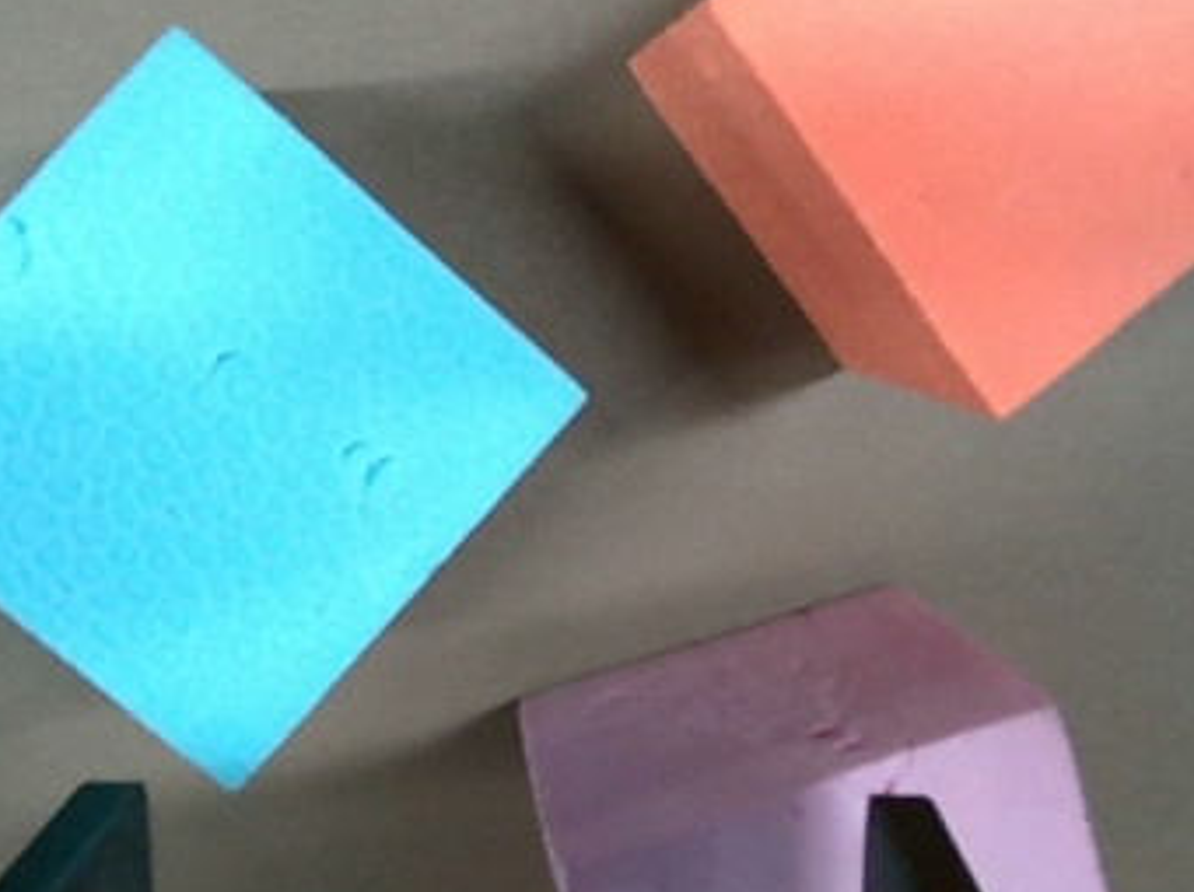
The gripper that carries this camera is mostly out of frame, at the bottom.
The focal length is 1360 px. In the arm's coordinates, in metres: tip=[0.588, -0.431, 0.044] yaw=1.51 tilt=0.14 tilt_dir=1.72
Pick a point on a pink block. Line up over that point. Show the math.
Pink block: at (709, 774)
Spot straight below the gripper: (483, 736)
Offset right in the picture ~ 0.025 m
Offset up in the picture ~ 0.010 m (measured parallel to the ground, though from here the point appears below the landing spot)
Picture right, in the arm's axes = (cos(yaw), sin(yaw)) = (cos(1.51), sin(1.51)) = (0.061, 0.998)
Picture up, in the arm's axes = (-sin(yaw), cos(yaw)) = (-0.998, 0.061)
Move = offset right * picture right + offset up * picture up = 0.025 * (0.061, 0.998) + 0.010 * (-0.998, 0.061) = (-0.008, 0.026) m
New position = tip + move = (0.588, -0.431) + (-0.008, 0.026) = (0.580, -0.405) m
Length of the move = sqrt((-0.008)**2 + 0.026**2) = 0.027 m
Lined up to begin with (within 0.02 m)? 0.027 >= 0.02, so no
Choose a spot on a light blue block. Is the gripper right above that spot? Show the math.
Light blue block: at (197, 414)
Spot straight below the gripper: (483, 736)
Offset right in the picture ~ -0.033 m
Offset up in the picture ~ 0.058 m
Picture right, in the arm's axes = (cos(yaw), sin(yaw)) = (cos(1.51), sin(1.51)) = (0.061, 0.998)
Picture up, in the arm's axes = (-sin(yaw), cos(yaw)) = (-0.998, 0.061)
Move = offset right * picture right + offset up * picture up = -0.033 * (0.061, 0.998) + 0.058 * (-0.998, 0.061) = (-0.060, -0.029) m
New position = tip + move = (0.588, -0.431) + (-0.060, -0.029) = (0.528, -0.460) m
Length of the move = sqrt((-0.060)**2 + (-0.029)**2) = 0.067 m
Lined up (within 0.02 m)? 0.067 >= 0.02, so no
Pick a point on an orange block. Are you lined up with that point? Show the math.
Orange block: at (1052, 57)
Spot straight below the gripper: (483, 736)
Offset right in the picture ~ 0.064 m
Offset up in the picture ~ 0.096 m
Picture right, in the arm's axes = (cos(yaw), sin(yaw)) = (cos(1.51), sin(1.51)) = (0.061, 0.998)
Picture up, in the arm's axes = (-sin(yaw), cos(yaw)) = (-0.998, 0.061)
Move = offset right * picture right + offset up * picture up = 0.064 * (0.061, 0.998) + 0.096 * (-0.998, 0.061) = (-0.092, 0.070) m
New position = tip + move = (0.588, -0.431) + (-0.092, 0.070) = (0.496, -0.361) m
Length of the move = sqrt((-0.092)**2 + 0.070**2) = 0.116 m
Lined up (within 0.02 m)? 0.116 >= 0.02, so no
